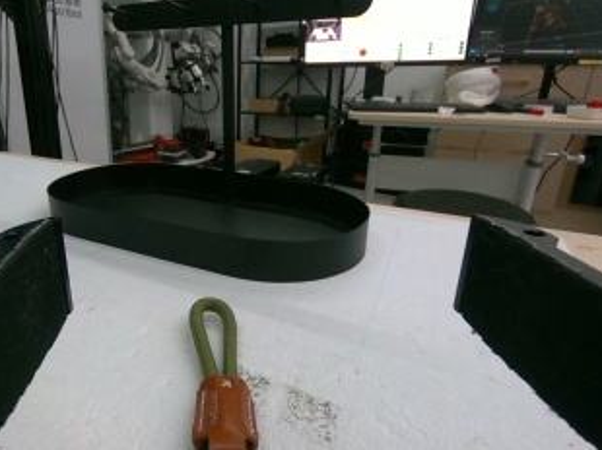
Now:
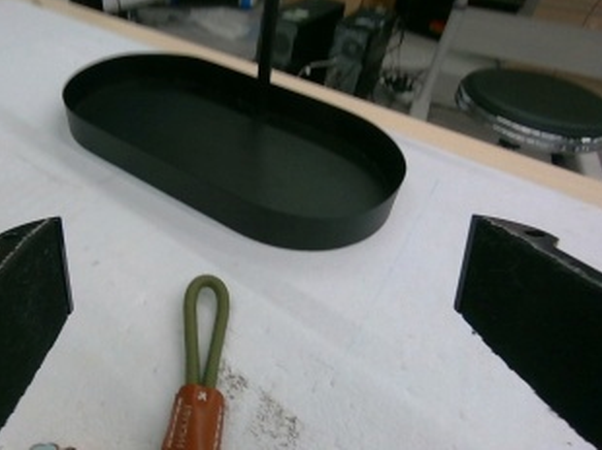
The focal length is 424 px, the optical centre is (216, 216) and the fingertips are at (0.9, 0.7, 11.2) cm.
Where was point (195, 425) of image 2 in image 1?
[225, 404]
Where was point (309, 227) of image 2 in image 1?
[297, 258]
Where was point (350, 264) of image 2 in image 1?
[342, 286]
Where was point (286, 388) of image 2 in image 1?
[311, 381]
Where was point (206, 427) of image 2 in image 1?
[238, 406]
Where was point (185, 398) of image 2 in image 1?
[208, 388]
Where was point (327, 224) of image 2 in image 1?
[313, 248]
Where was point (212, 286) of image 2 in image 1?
[215, 308]
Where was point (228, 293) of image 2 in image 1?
[232, 312]
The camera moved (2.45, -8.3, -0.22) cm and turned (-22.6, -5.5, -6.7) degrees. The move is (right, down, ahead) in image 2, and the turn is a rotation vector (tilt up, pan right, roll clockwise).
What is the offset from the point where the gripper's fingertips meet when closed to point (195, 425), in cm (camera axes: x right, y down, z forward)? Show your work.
Match in image 1: (225, 404)
Lens distortion: small
Without the rotation = (225, 404) rotated by (22.6, 5.5, 6.7) degrees = (253, 228)
Shift in y = 228 − 425 = -197 px
Pixels from centre = 228 − 216 = 12 px
Depth = (focal length × move down − pixels from centre × move ahead) ÷ shift = (424 × (-8.3) − 12 × (-0.22)) ÷ (-197) = (-3519.2 − (-2.64)) ÷ (-197) = -3516.56 ÷ (-197) = 17.9 cm
Right of the camera = (x − centre x) × depth ÷ focal length = (195 − 216) × 17.9 ÷ 424 = -0.9 cm
Down from the camera = (y − centre y) × depth ÷ focal length = (425 − 216) × 17.9 ÷ 424 = 8.8 cm
From the fingertips = (right, down, depth) − fingertips = (-0.9, 8.8, 17.9) − (0.9, 0.7, 11.2) = (-1.8, 8.1, 6.7) cm
Would closing now pinch that exact spot? no
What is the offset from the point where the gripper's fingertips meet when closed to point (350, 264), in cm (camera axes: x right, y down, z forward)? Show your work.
Match in image 1: (342, 286)
Lens distortion: small
Without the rotation = (342, 286) rotated by (22.6, 5.5, 6.7) degrees = (390, 134)
Shift in y = 134 − 264 = -130 px
Pixels from centre = 134 − 216 = -82 px
Depth = (focal length × move down − pixels from centre × move ahead) ÷ shift = (424 × (-8.3) − (-82) × (-0.22)) ÷ (-130) = (-3519.2 − 18.04) ÷ (-130) = -3537.24 ÷ (-130) = 27.2 cm
Right of the camera = (x − centre x) × depth ÷ focal length = (350 − 216) × 27.2 ÷ 424 = 8.6 cm
Down from the camera = (y − centre y) × depth ÷ focal length = (264 − 216) × 27.2 ÷ 424 = 3.1 cm
From the fingertips = (right, down, depth) − fingertips = (8.6, 3.1, 27.2) − (0.9, 0.7, 11.2) = (7.7, 2.4, 16.0) cm
Would closing now pinch that exact spot? no
